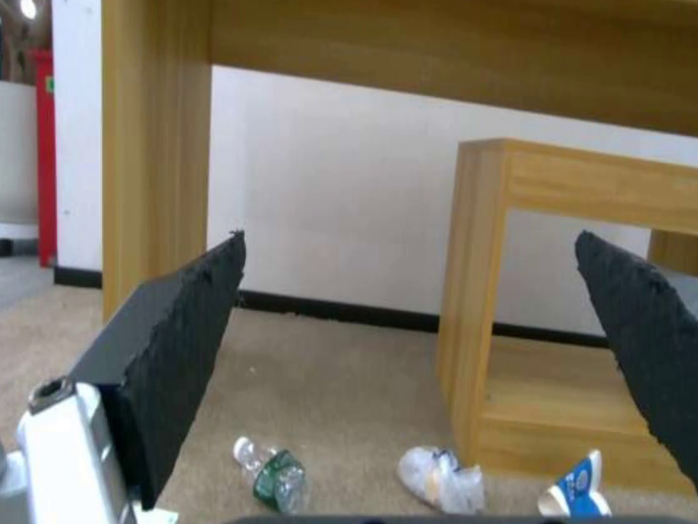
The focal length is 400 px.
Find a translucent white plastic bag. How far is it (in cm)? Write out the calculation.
Position in the image: (430, 471)
Edges: (401, 457), (483, 501)
Apparent span = sqrt((483 - 401)^2 + (501 - 457)^2) = 93 px
Actual span: about 14.7 cm
Depth = focal length * actual span / apparent span = 400 * 14.7 / 93 = 63.2 cm
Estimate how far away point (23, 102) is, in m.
1.397
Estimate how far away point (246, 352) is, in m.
1.070
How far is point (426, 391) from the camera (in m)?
1.005
